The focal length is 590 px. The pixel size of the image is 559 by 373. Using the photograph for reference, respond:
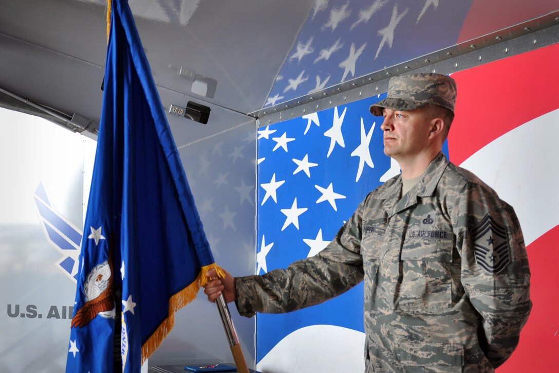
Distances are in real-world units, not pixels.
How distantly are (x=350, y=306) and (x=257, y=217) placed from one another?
991 mm

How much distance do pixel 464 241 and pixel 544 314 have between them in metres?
0.83

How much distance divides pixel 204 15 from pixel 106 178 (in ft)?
3.83

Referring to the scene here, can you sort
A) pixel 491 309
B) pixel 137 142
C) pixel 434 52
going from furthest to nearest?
pixel 434 52
pixel 137 142
pixel 491 309

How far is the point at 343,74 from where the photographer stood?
313cm

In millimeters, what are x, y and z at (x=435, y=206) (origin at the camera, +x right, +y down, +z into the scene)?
(491, 62, 1867)

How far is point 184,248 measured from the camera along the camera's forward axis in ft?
6.64

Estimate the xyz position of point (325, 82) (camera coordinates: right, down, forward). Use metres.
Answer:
(0.26, -0.57, 3.26)

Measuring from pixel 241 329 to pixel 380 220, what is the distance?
194 centimetres

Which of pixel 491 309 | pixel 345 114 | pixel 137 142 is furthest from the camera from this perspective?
pixel 345 114

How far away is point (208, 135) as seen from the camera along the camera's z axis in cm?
363

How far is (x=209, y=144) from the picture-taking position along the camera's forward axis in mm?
3635

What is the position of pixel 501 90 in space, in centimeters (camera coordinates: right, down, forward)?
(94, -41, 251)

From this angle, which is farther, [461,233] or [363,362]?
[363,362]

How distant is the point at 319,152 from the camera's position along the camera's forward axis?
11.3 ft

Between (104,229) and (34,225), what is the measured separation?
3.75 feet

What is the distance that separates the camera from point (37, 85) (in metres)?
2.94

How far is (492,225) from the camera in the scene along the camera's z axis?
5.63 feet

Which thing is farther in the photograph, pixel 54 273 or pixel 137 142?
pixel 54 273

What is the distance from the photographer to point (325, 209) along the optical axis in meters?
3.37

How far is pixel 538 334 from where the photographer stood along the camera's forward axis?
231 centimetres

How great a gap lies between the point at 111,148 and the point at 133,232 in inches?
11.9
